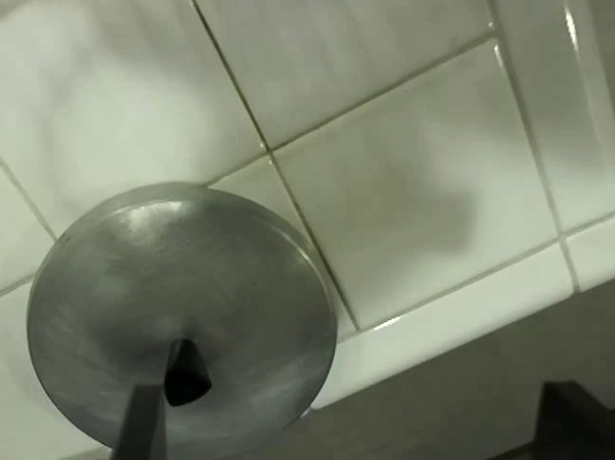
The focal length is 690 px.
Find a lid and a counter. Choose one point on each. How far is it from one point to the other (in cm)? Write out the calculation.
Lid: pixel (145, 287), depth: about 32.3 cm
Counter: pixel (448, 166), depth: about 32.5 cm
Offset in the image plane: about 15.3 cm
Depth offset = 32.5 - 32.3 = 0.2 cm
Straight-line distance = sqrt(offset in the image plane^2 + depth offset^2) = sqrt(15.3^2 + 0.2^2) = 15.3 cm
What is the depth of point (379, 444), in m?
1.62
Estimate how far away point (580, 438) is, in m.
0.14
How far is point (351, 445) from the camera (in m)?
1.62
